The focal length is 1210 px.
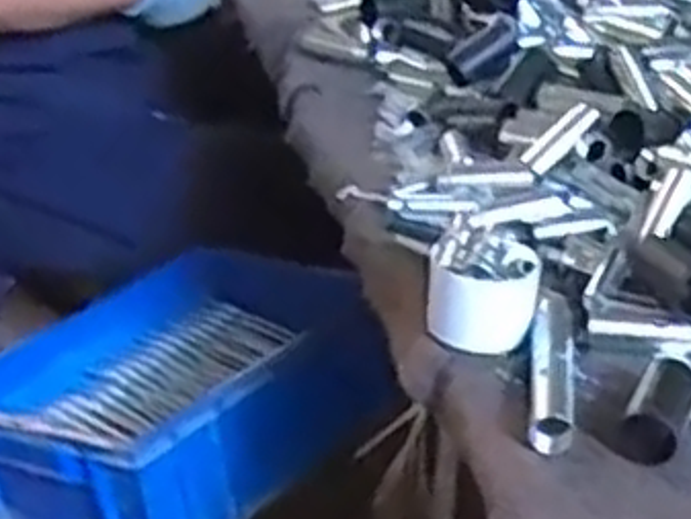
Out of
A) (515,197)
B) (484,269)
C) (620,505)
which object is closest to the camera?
(620,505)

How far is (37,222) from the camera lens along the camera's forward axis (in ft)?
4.73

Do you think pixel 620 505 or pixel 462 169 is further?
pixel 462 169

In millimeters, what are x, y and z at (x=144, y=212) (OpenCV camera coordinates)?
(-228, -55, 1455)

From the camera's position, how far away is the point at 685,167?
2.712ft

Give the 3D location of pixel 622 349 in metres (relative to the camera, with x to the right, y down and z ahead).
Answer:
(0.168, 0.055, 0.724)

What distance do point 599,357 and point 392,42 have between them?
1.610 ft

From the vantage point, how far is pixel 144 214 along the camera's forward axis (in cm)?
145.7

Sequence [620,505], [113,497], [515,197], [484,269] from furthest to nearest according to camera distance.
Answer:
[113,497]
[515,197]
[484,269]
[620,505]

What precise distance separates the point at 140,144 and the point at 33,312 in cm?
25.2

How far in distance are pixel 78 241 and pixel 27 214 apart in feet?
0.22

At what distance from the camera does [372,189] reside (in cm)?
92.6

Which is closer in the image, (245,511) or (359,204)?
(359,204)

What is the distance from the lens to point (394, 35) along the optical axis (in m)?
1.12

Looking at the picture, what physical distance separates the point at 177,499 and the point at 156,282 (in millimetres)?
352

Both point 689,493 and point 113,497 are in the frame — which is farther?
point 113,497

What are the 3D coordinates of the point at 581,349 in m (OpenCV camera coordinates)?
(0.142, 0.055, 0.722)

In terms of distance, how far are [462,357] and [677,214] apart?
0.659ft

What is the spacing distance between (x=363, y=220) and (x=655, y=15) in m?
0.38

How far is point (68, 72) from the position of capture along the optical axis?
1.31 meters

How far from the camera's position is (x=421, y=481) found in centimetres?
92.3

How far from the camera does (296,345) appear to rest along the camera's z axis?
1.07 m

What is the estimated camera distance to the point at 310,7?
1268mm
